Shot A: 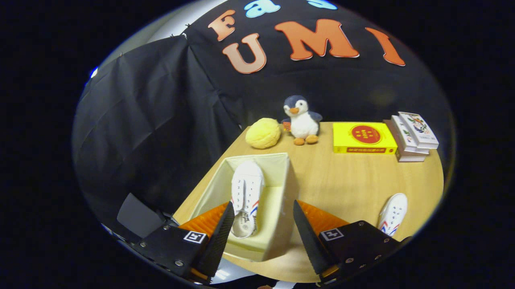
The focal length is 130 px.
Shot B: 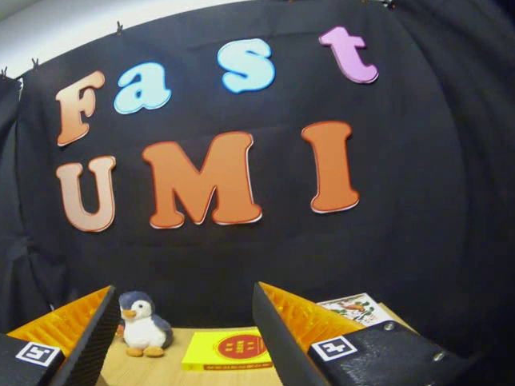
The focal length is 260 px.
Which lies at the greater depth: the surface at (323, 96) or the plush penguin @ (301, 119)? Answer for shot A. the surface at (323, 96)
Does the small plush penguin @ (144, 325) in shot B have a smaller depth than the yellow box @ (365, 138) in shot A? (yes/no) no
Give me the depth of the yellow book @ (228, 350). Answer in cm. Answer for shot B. 52.8 cm
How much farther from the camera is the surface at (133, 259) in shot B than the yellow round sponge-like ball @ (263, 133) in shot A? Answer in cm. 27.6 cm
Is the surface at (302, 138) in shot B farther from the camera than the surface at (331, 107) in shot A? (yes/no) yes
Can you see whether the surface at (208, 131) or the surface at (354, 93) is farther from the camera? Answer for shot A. the surface at (208, 131)
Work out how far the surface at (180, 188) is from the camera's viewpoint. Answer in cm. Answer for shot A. 94.5 cm
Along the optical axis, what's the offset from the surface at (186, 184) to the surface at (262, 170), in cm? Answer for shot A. -63.5 cm
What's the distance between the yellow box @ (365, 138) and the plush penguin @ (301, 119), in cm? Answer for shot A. 27.5 cm
